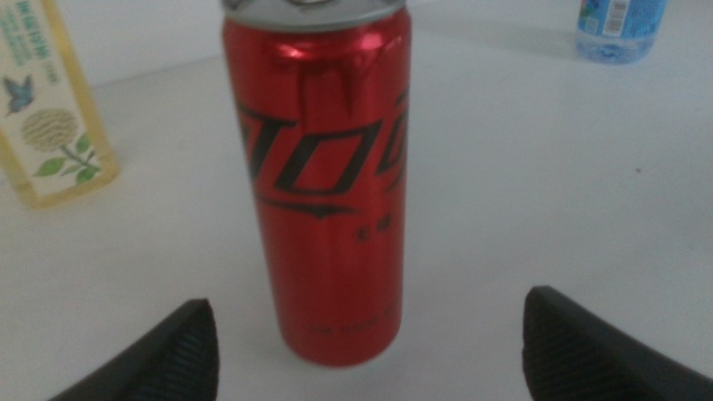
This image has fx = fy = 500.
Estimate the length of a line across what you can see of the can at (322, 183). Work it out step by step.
Real span ≈ 5.5 cm
Endpoints: (251, 183), (404, 183)
Span in the image = 404 - 251 = 153 px
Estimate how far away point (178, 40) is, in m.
0.478
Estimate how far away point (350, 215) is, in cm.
16.6
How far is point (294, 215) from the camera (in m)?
0.165
